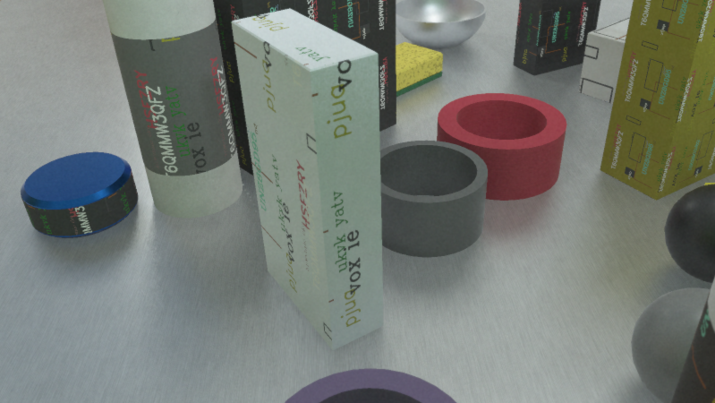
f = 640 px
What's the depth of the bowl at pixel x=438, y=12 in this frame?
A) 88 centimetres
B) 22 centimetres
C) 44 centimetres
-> A)
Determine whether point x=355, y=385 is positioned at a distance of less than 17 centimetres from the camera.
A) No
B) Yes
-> A)
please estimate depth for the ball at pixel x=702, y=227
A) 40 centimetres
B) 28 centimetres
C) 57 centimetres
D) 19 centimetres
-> A)
